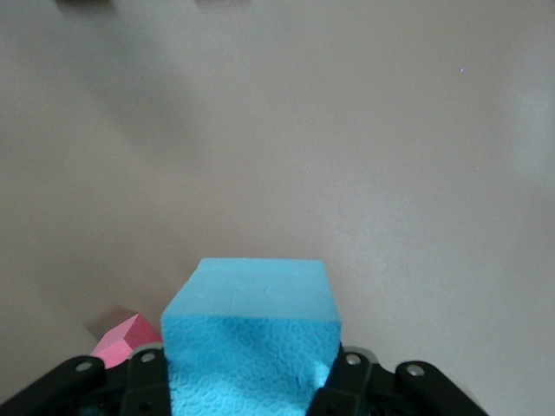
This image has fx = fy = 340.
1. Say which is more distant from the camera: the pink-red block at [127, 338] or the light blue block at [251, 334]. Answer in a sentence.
Between the pink-red block at [127, 338] and the light blue block at [251, 334], the greater distance from the camera belongs to the pink-red block.
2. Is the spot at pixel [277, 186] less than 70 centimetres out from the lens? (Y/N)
Y
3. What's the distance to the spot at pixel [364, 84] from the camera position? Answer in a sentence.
From the viewpoint of this photo, the spot at pixel [364, 84] is 41.1 centimetres away.
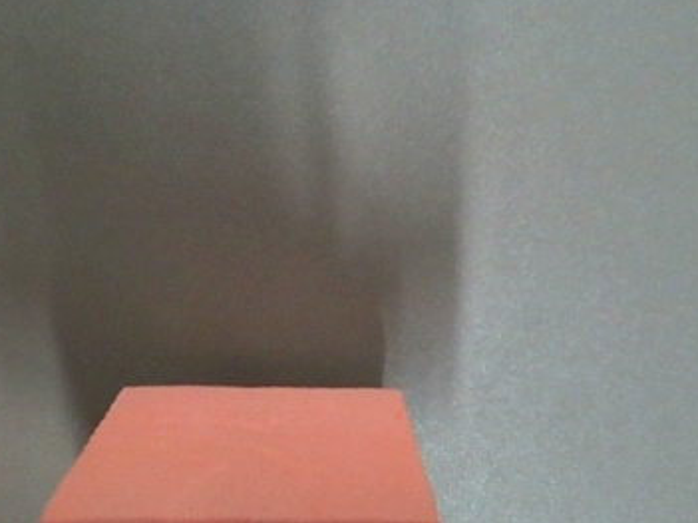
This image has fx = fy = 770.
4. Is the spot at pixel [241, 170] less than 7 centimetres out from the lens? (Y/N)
N
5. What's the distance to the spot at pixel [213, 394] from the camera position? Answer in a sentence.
From the viewpoint of this photo, the spot at pixel [213, 394] is 16.3 centimetres away.
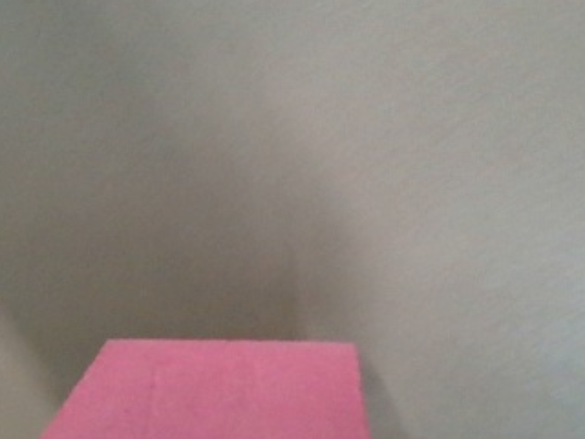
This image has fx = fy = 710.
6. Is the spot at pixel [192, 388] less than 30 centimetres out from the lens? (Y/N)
Y
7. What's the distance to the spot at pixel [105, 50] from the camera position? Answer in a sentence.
From the viewpoint of this photo, the spot at pixel [105, 50] is 19.2 centimetres away.
